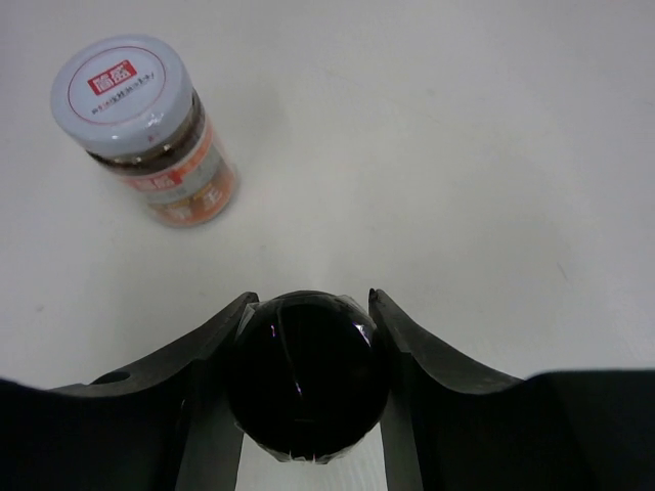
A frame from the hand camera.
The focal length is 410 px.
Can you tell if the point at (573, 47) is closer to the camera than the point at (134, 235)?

nope

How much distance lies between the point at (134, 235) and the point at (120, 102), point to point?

approx. 105 millimeters

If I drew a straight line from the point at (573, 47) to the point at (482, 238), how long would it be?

approx. 172 millimeters

